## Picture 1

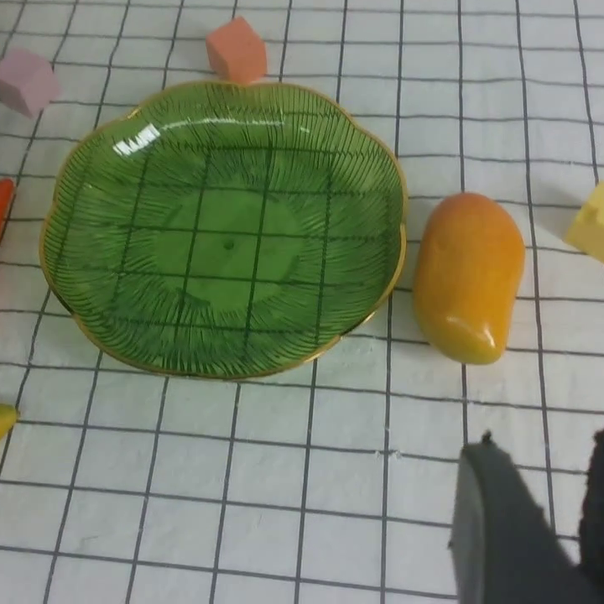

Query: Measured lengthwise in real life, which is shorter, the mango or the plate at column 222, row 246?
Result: the mango
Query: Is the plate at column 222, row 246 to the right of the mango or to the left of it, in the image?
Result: left
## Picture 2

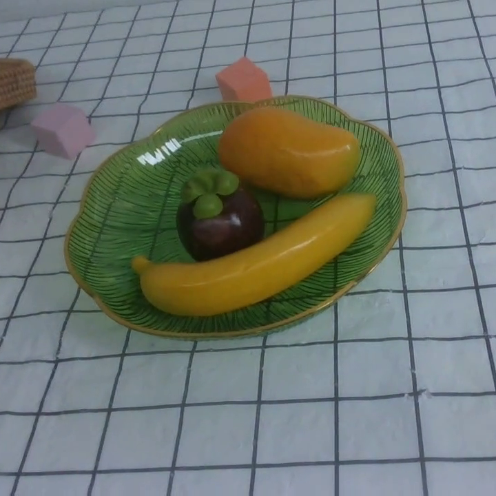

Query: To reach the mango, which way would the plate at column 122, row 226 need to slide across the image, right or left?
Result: right
